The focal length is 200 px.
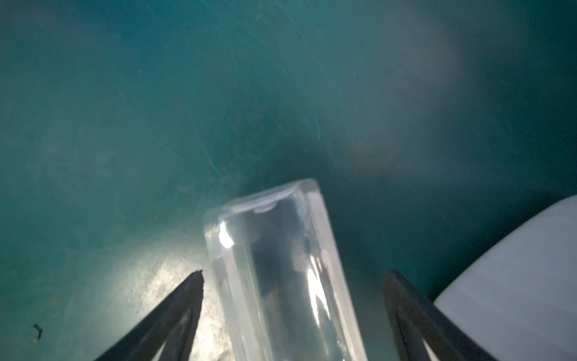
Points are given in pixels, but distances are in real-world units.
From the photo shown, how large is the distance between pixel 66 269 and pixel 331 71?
22.4 centimetres

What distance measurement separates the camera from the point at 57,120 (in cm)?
14.2

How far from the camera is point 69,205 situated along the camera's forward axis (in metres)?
0.138

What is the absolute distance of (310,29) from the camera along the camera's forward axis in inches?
6.17

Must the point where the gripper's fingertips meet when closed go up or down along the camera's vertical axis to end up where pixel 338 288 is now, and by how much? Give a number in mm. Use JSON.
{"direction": "down", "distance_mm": 30}

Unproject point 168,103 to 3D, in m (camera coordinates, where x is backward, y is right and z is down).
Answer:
(-0.147, -0.088, -0.043)

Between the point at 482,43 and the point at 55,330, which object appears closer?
the point at 55,330

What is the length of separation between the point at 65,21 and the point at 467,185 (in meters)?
0.320

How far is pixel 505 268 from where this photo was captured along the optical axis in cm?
13.5

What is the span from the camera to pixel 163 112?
0.146 m

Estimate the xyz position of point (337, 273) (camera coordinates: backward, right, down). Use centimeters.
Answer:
(-14.3, 3.3, 7.1)

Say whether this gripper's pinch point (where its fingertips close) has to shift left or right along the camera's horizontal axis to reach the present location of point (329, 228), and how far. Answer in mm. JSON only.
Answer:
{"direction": "right", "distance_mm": 30}

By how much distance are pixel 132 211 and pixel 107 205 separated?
0.68 inches

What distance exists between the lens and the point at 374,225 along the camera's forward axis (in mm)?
148

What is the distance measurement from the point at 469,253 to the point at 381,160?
9.1cm

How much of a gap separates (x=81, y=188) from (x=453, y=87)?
0.283m

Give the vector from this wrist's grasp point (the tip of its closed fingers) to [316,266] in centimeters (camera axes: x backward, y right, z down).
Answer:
(-4.8, 2.0, 1.5)

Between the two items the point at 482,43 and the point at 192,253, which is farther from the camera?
the point at 482,43

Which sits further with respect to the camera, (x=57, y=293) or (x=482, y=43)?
(x=482, y=43)

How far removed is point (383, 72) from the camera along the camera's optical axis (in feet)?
0.515

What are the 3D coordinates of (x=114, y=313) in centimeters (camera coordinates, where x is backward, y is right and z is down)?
(-13.4, -11.6, 9.1)

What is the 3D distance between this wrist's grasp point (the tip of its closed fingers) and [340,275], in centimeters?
6.5

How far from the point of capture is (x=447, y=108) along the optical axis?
0.517ft

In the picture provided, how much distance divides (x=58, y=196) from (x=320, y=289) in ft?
0.622

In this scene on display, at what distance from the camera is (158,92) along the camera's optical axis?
0.147m
